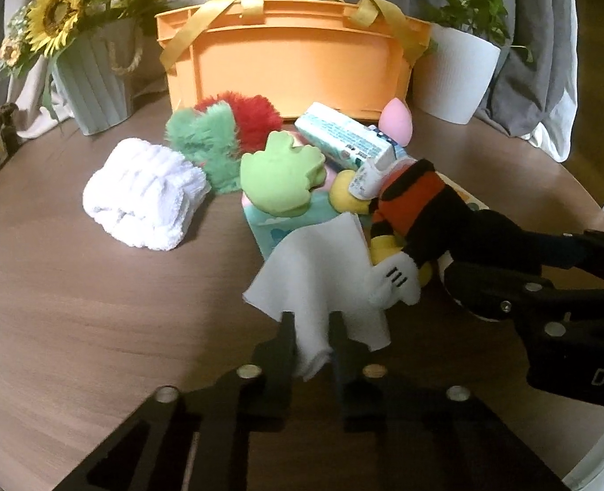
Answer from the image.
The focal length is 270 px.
1. Say which is more distant from the camera: the point at (252, 251) or the point at (294, 405).
(1) the point at (294, 405)
(2) the point at (252, 251)
2
2. What's the distance from my viewpoint to the point at (268, 274)?
(1) 5.3 inches
(2) 3.4 inches
1
3. Depth to the point at (108, 427), please.
(1) 3.2 inches
(2) 5.1 inches
(3) 2.0 inches
(4) 8.2 inches
1
4. What's the z-distance of the point at (189, 170) from the camera?
(1) 6.1 inches
(2) 9.7 inches
1
5. So how far is the point at (189, 170) from the point at (155, 188)?
(1) 0.7 inches
(2) 0.5 inches
(3) 1.1 inches
3
6. The point at (203, 323) is how far from the camera?
(1) 0.5 inches
(2) 2.3 inches
(3) 1.1 inches
(4) 5.0 inches
4
